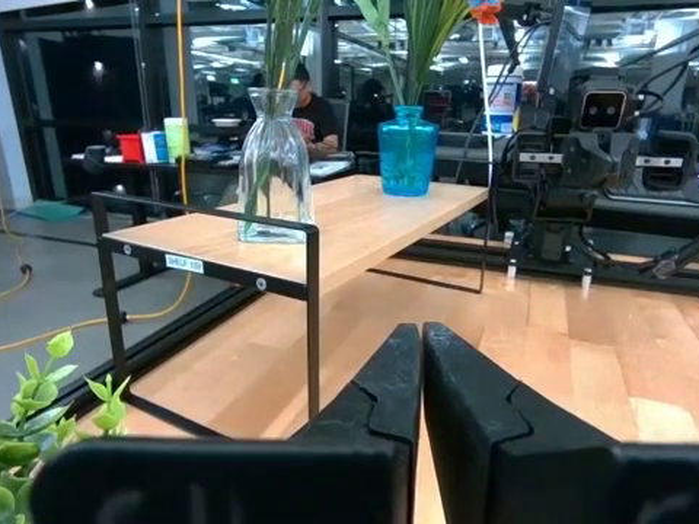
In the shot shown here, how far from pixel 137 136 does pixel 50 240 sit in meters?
2.032

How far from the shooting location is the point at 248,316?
58.7 cm

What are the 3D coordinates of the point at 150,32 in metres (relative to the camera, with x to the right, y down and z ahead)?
(-1.471, -1.699, 3.527)

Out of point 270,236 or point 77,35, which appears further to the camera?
point 77,35

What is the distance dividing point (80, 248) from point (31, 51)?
1681mm

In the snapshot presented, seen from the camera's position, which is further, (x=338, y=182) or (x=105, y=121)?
(x=105, y=121)

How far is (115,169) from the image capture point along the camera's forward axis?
7.895 ft

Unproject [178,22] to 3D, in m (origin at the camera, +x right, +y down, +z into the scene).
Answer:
(-1.232, -1.728, 3.431)

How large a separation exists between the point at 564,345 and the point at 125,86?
4.017 metres

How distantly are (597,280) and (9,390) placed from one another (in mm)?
2218

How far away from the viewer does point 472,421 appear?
0.218 feet

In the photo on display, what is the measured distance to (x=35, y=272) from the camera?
3.127m

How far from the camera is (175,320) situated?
0.543 meters

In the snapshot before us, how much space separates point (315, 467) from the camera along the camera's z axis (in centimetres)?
3.5

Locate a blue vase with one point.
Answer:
[407,150]

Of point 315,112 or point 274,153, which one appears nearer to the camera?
point 274,153

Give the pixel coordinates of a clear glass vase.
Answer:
(270, 163)

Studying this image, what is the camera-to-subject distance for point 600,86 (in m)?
0.528

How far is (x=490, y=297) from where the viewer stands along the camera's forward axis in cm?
64.5
